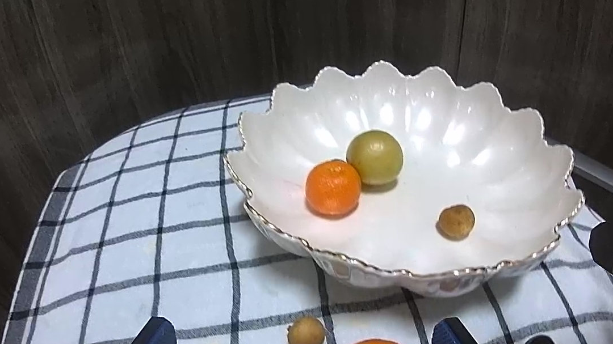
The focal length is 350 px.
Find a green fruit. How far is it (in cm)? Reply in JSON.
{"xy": [374, 157], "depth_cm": 27.5}
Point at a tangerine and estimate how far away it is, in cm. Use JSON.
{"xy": [333, 186], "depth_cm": 26.4}
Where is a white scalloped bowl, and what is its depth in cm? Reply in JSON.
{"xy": [476, 134], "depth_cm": 32.0}
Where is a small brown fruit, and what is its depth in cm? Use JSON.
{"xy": [456, 221], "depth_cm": 24.3}
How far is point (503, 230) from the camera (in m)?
0.250
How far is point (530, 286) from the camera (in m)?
0.221
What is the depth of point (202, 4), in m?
0.492
